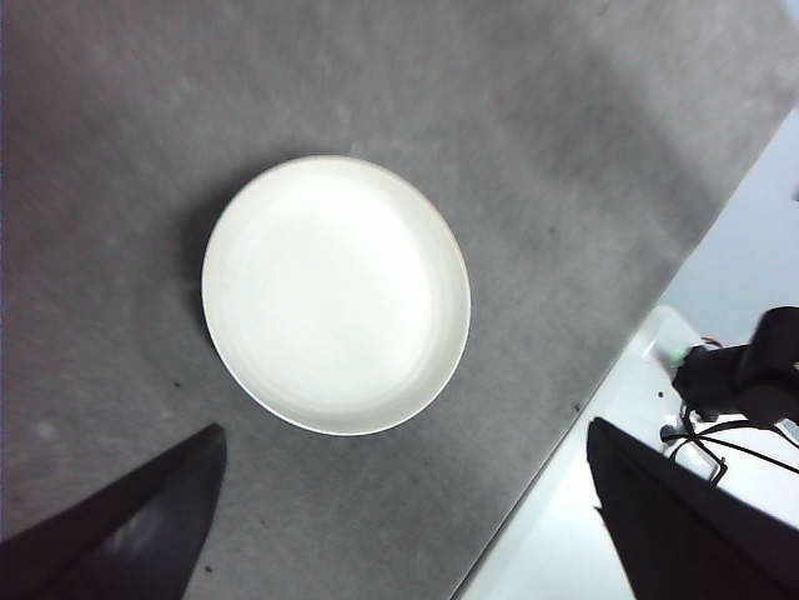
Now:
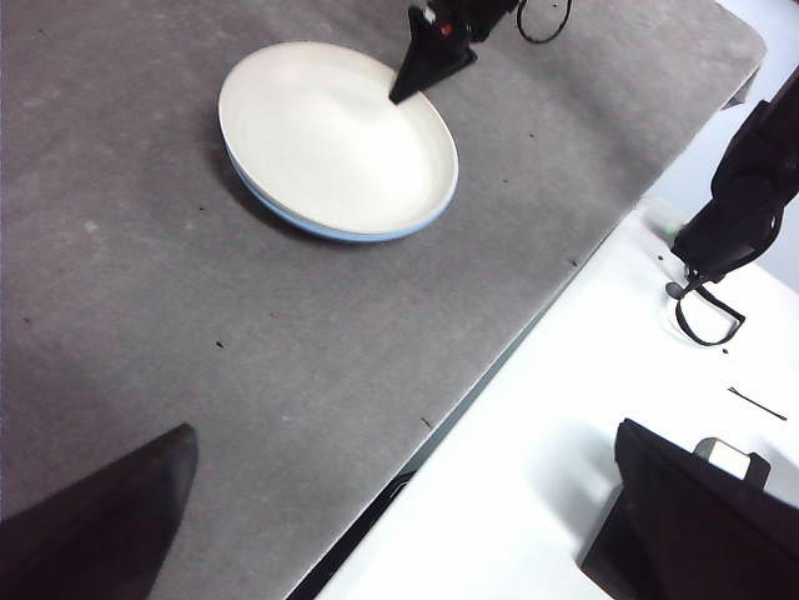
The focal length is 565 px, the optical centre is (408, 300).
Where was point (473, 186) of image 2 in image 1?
[484, 314]
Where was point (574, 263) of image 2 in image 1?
[577, 407]
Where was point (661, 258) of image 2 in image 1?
[661, 395]
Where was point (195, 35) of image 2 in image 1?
[153, 95]
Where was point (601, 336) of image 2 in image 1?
[592, 499]
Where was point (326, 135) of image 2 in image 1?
[325, 264]
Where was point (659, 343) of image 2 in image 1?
hidden
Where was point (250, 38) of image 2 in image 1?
[227, 95]
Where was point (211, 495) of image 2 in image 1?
out of view
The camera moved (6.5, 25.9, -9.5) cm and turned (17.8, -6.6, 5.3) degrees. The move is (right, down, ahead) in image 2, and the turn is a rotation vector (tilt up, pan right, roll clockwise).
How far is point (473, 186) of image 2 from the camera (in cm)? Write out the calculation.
Same point in image 1: (484, 314)
Lens distortion: small
Corrected for the turn = (484, 314) rotated by (-17.8, 6.6, -5.3) degrees = (568, 488)
Disparity in y = 488 - 186 = 302 px
Pixels from centre = 488 - 300 = 188 px
Depth = (focal length * move down - pixels from centre * move ahead) / disparity = (565 * 25.9 - 188 * (-9.5)) / 302 = (14633.5 - (-1786)) / 302 = 16419.5 / 302 = 54.4 cm
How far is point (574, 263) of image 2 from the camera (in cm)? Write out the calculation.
Same point in image 1: (577, 407)
Lens distortion: small
Corrected for the turn = (577, 407) rotated by (-17.8, 6.6, -5.3) degrees = (696, 594)
Disparity in y = 594 - 263 = 331 px
Pixels from centre = 594 - 300 = 294 px
Depth = (focal length * move down - pixels from centre * move ahead) / disparity = (565 * 25.9 - 294 * (-9.5)) / 331 = (14633.5 - (-2793)) / 331 = 17426.5 / 331 = 52.6 cm
